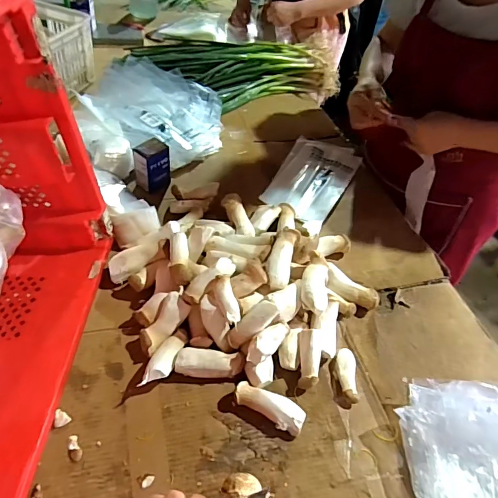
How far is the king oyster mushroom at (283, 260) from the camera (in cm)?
68.9
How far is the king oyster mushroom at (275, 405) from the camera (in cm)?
57.5
